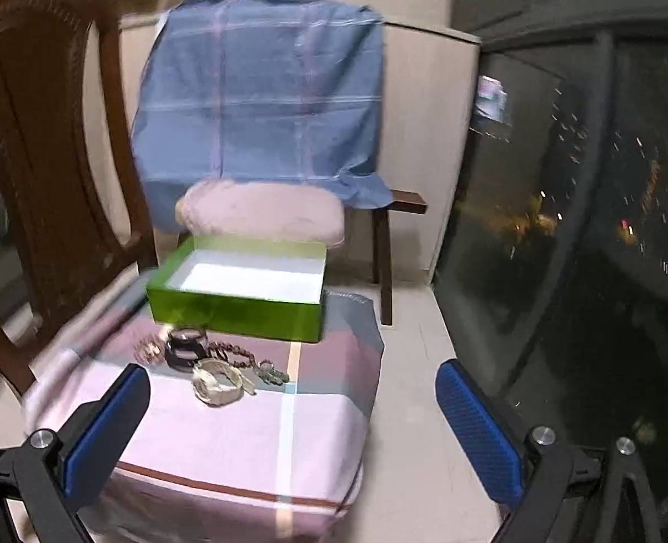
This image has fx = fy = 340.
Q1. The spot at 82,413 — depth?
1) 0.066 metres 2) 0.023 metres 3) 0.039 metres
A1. 1

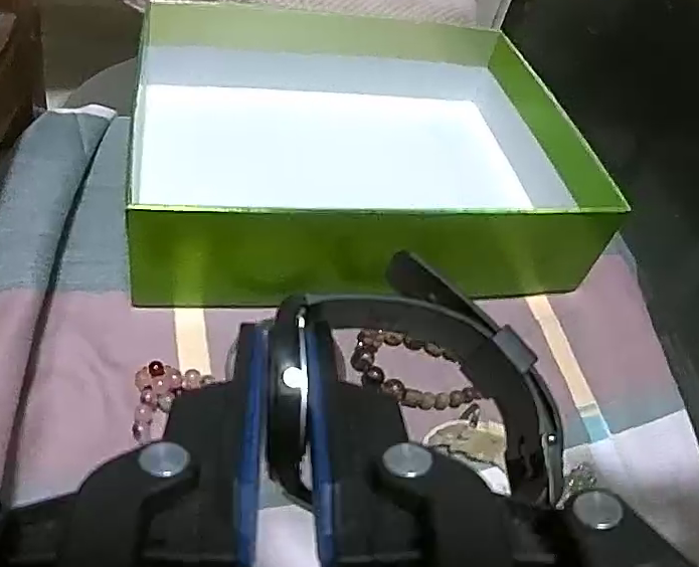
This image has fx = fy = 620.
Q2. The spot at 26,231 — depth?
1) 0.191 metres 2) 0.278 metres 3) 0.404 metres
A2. 2

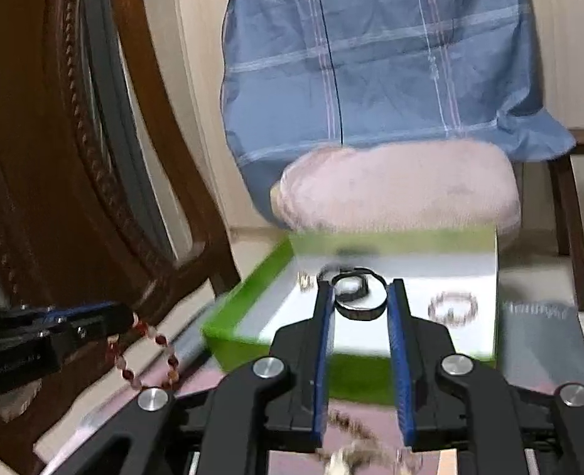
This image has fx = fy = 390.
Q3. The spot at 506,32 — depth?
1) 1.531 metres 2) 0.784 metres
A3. 2

